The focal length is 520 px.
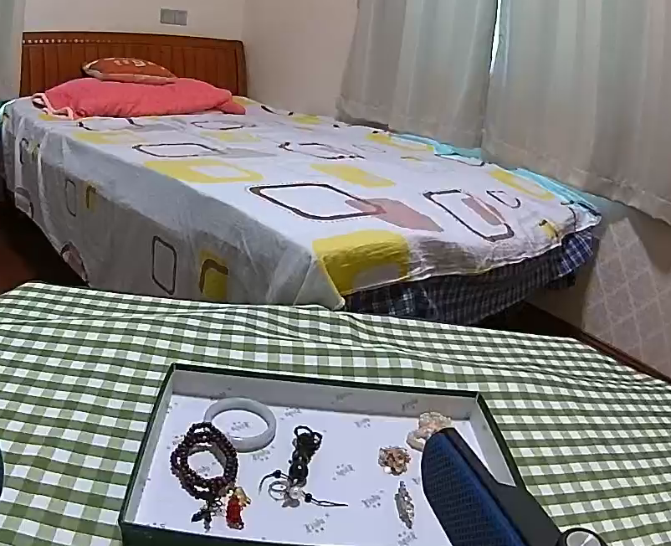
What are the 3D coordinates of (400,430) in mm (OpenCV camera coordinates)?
(70, 156, 505)

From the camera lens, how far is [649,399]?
0.652 meters

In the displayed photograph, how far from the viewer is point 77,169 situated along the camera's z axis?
4.328 feet

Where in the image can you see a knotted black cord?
(301, 451)

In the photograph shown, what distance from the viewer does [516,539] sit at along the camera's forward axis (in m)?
0.080

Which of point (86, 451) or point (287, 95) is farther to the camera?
point (287, 95)

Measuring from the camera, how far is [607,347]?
5.895 feet

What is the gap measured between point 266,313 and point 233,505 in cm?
34.9

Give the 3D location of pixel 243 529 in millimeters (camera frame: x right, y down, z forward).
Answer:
(-62, 195, 354)

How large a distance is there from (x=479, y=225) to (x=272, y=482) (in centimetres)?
97.9

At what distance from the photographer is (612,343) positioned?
1.789 meters

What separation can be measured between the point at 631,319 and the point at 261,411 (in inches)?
68.22

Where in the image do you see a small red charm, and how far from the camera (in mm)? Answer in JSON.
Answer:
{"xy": [233, 510], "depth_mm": 363}

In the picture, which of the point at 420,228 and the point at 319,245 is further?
the point at 420,228

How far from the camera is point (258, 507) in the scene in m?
0.380

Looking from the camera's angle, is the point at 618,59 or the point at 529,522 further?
the point at 618,59

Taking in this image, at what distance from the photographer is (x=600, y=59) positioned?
1536 mm

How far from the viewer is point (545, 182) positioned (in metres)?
1.867

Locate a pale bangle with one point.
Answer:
(243, 422)

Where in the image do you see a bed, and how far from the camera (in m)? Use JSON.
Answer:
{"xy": [297, 204], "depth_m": 0.955}

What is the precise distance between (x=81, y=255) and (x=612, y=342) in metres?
1.890
